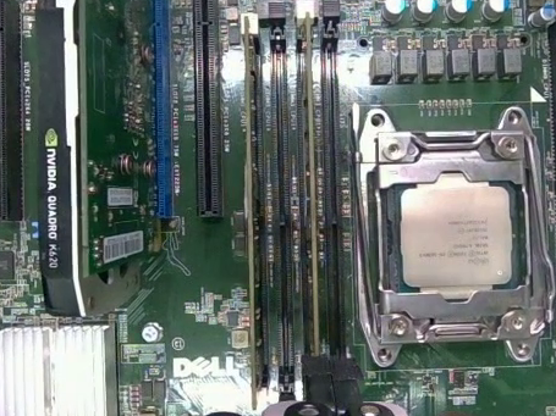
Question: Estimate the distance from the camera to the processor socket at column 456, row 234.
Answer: 18.6 centimetres

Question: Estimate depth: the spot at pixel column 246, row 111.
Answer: 17.7 centimetres

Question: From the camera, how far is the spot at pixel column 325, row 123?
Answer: 19.3 centimetres

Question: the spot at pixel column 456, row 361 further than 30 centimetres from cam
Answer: No

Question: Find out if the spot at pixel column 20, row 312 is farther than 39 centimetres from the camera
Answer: No

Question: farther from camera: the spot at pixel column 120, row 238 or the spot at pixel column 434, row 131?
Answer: The spot at pixel column 434, row 131

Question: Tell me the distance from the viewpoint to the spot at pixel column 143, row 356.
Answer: 19.8 centimetres

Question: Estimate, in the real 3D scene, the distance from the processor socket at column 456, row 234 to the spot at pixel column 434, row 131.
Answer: 4.3 centimetres

